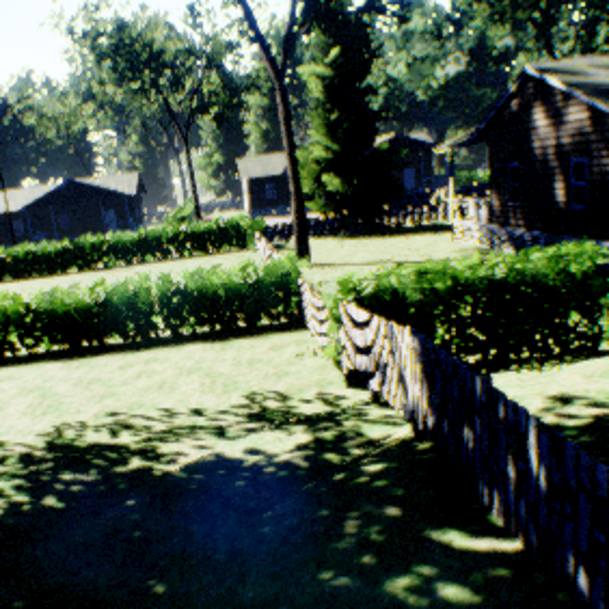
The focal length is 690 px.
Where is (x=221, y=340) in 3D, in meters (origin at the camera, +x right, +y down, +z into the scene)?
(-2.44, 1.06, 19.79)

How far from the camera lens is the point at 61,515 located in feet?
30.6

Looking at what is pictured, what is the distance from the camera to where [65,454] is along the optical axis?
1171 cm

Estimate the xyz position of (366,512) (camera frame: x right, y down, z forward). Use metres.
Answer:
(0.60, 2.12, 6.99)

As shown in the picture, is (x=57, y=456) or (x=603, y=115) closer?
(x=57, y=456)

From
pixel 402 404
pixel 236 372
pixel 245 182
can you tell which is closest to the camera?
pixel 402 404

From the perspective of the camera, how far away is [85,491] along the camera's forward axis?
1009 centimetres

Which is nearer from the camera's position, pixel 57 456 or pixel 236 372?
pixel 57 456

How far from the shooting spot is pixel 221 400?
14.1m

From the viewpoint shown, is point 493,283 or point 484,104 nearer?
point 493,283

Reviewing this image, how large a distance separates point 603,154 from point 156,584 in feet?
67.3

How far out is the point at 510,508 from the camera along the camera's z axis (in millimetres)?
6076

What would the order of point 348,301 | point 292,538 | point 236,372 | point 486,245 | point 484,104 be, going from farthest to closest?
point 484,104 → point 486,245 → point 236,372 → point 348,301 → point 292,538

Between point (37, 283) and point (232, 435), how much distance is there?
31.9m

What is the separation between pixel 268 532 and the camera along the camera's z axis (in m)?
7.07

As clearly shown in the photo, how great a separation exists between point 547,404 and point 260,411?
218 inches

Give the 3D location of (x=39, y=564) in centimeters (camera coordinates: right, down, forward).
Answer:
(-303, 299, 732)

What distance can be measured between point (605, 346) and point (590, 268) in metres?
2.31

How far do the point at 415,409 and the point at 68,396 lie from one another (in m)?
9.54

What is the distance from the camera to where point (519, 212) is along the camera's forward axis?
2901 cm

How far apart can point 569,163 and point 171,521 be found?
68.6 feet

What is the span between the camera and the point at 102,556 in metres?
7.32

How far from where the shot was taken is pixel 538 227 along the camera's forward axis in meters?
27.5
